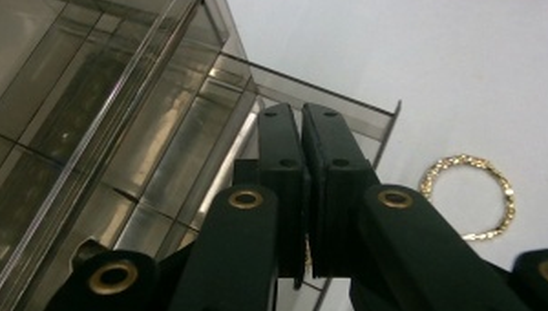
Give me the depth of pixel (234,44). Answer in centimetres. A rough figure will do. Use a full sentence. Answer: Relative to the camera, pixel (234,44) sits at a depth of 17 cm.
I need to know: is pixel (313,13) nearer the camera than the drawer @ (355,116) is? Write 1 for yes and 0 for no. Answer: 0
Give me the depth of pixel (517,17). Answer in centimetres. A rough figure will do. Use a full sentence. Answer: The camera is separated from pixel (517,17) by 23 cm.
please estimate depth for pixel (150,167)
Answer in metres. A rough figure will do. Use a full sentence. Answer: The z-distance from the camera to pixel (150,167) is 0.15 m.
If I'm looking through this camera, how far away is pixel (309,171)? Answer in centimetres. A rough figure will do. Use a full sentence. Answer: The z-distance from the camera to pixel (309,171) is 10 cm.
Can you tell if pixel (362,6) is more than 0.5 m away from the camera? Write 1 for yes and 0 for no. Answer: 0
